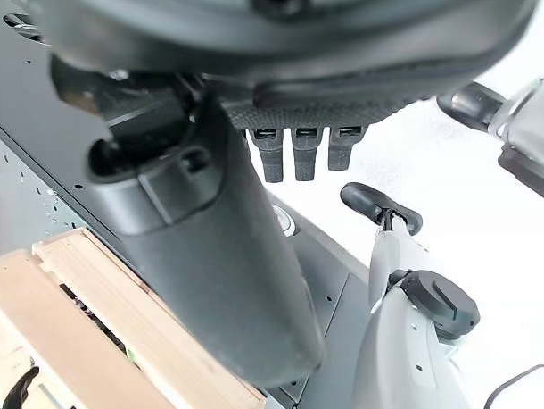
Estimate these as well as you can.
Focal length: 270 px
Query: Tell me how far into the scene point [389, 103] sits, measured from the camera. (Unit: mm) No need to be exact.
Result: 76
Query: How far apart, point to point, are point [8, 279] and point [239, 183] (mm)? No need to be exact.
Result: 442
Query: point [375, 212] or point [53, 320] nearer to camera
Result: point [53, 320]
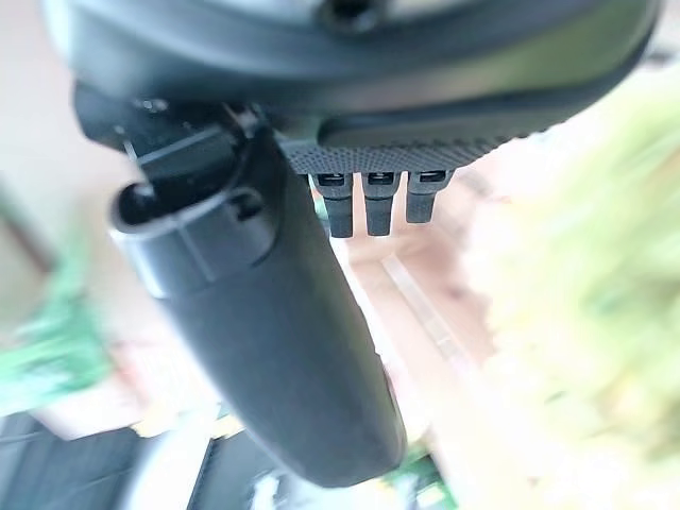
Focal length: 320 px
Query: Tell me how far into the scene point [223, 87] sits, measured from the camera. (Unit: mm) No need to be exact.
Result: 54
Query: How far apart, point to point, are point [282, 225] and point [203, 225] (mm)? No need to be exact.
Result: 15
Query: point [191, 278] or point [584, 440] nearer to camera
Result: point [191, 278]
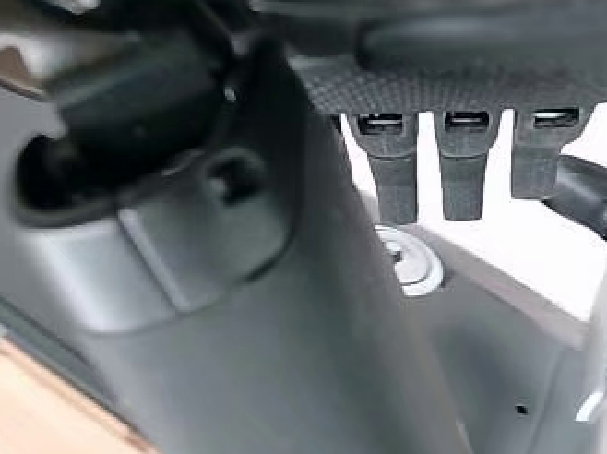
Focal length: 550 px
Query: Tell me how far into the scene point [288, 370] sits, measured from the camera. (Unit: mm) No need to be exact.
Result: 69
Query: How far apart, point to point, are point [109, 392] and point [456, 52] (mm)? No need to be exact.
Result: 463
